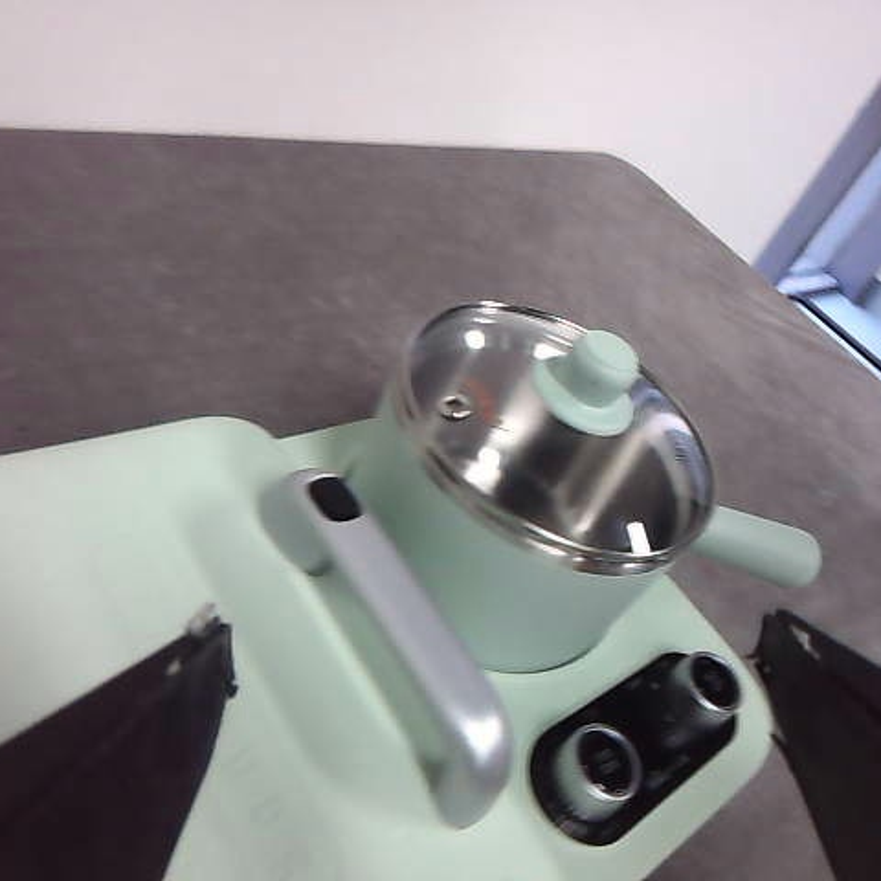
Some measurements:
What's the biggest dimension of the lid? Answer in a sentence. The physical length of the lid comes to roughly 150mm.
